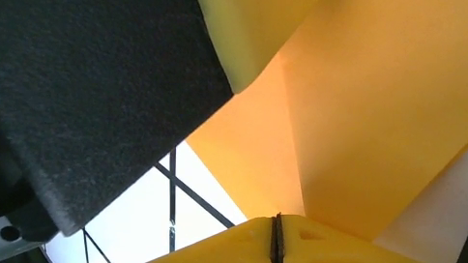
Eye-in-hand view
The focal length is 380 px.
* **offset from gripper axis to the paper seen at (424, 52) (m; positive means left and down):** -0.03, -0.05
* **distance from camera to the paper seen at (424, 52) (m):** 0.07
